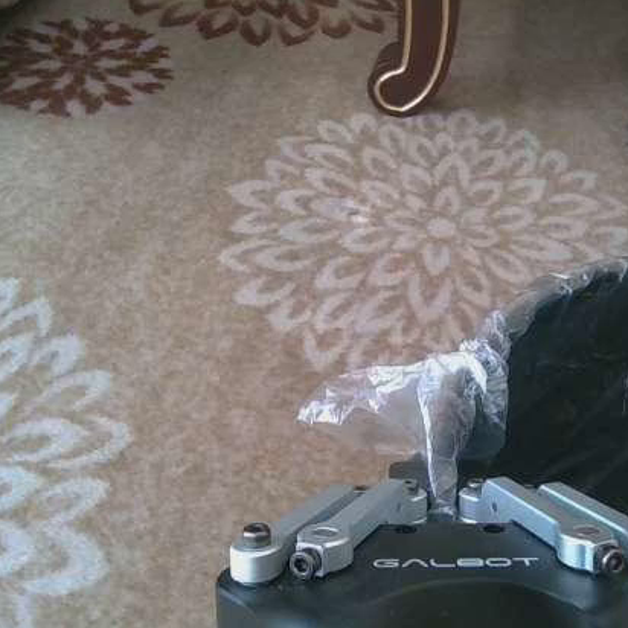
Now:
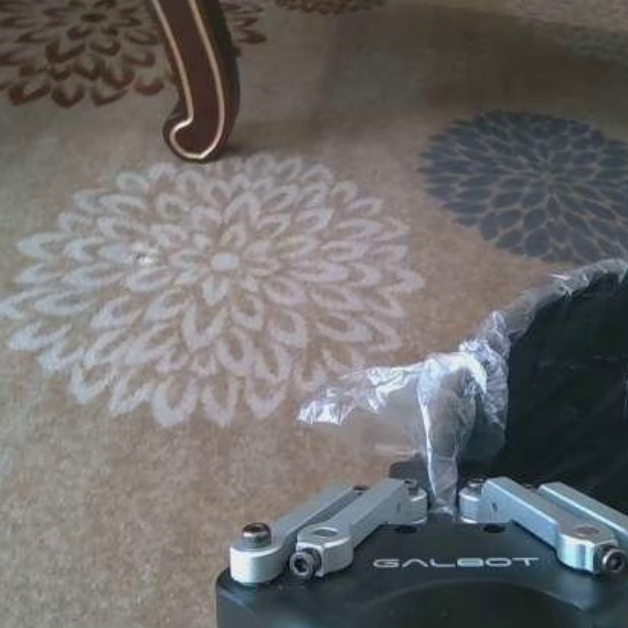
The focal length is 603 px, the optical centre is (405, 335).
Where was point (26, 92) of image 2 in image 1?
[215, 25]
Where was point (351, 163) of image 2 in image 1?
[557, 131]
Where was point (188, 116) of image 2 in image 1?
[400, 65]
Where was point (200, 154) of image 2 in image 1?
[401, 107]
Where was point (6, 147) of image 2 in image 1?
[203, 83]
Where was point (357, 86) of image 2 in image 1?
[550, 44]
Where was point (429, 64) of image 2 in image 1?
[621, 26]
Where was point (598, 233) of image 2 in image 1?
out of view
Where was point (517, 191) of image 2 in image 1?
out of view
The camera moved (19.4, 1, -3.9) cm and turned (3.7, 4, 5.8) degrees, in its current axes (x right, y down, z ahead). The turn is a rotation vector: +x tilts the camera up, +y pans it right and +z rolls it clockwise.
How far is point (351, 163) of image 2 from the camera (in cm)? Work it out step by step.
Match in image 1: (557, 131)
Lens distortion: small
Corrected for the turn = (557, 131) rotated by (-3.7, -4, -5.8) degrees = (492, 164)
Parallax in x = 492 - 351 = 141 px
Pixels from centre = 492 - 405 = 87 px
Depth = (focal length * move right - pixels from centre * move ahead) / parallax = (603 * 19.4 - 87 * (-3.9)) / 141 = (11698.2 - (-339.3)) / 141 = 12037.5 / 141 = 85.4 cm
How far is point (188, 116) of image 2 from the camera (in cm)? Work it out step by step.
Match in image 1: (400, 65)
Lens distortion: small
Corrected for the turn = (400, 65) rotated by (-3.7, -4, -5.8) degrees = (334, 113)
Parallax in x = 334 - 188 = 146 px
Pixels from centre = 334 - 405 = -71 px
Depth = (focal length * move right - pixels from centre * move ahead) / parallax = (603 * 19.4 - (-71) * (-3.9)) / 146 = (11698.2 - 276.9) / 146 = 11421.3 / 146 = 78.2 cm
